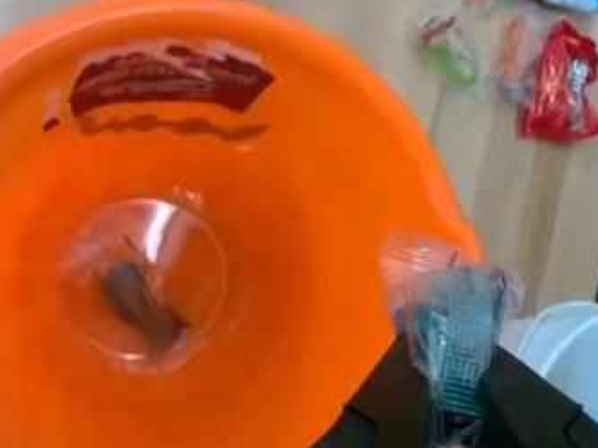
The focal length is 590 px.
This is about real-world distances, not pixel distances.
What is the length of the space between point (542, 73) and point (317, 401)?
0.919ft

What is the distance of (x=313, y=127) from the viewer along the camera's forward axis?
8.50 inches

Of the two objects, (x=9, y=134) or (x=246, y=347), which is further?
(x=246, y=347)

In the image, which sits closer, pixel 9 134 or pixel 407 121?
pixel 9 134

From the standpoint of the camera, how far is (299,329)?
0.270 metres

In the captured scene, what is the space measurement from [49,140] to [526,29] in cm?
30.4

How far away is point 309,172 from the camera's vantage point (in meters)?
0.239

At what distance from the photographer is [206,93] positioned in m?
0.212

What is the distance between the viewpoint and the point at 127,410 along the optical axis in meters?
0.256

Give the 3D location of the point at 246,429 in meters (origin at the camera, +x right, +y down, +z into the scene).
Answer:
(-0.020, 0.082, 0.235)

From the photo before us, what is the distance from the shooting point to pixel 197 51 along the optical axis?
0.183 meters

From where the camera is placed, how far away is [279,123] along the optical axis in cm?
22.5

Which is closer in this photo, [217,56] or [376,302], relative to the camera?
[217,56]

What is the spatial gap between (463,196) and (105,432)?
9.71 inches

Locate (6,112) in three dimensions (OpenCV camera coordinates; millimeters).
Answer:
(-70, -27, 157)

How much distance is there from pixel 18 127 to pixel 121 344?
0.429 ft

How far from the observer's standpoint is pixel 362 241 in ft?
0.777

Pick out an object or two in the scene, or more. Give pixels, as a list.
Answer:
- small clear-wrapped sweet (447, 327)
